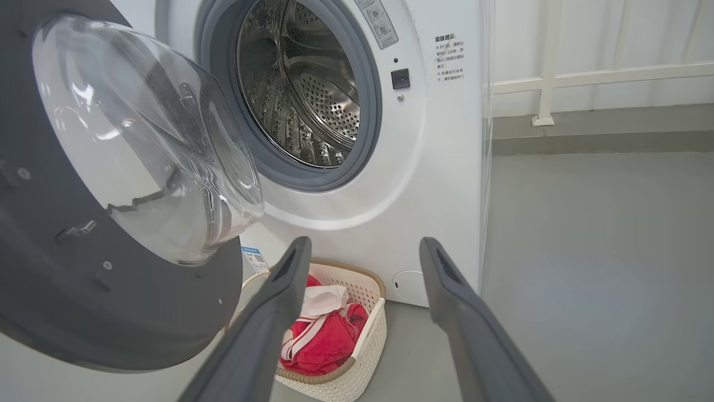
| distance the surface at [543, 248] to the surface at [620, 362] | 26.2 cm. |
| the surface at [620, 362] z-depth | 39.6 cm. |
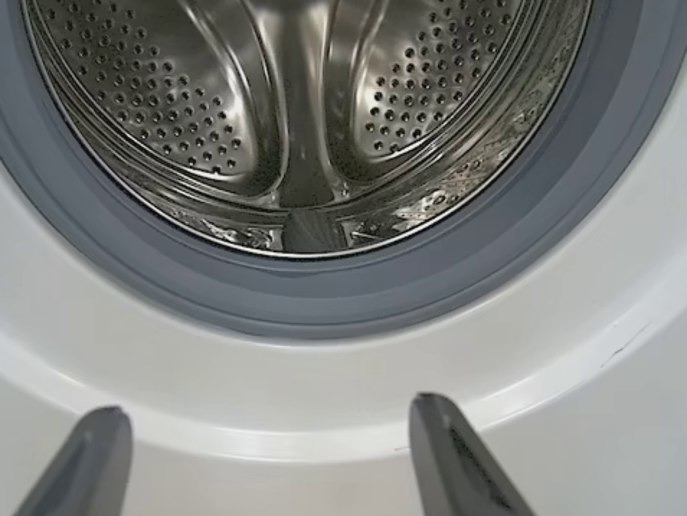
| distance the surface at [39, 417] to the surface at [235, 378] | 10.7 cm. |
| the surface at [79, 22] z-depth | 54.2 cm. |
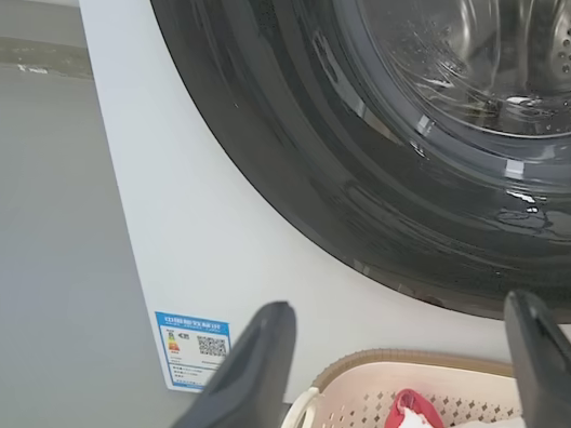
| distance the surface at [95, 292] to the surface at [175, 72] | 41.8 cm. |
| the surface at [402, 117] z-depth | 34.5 cm. |
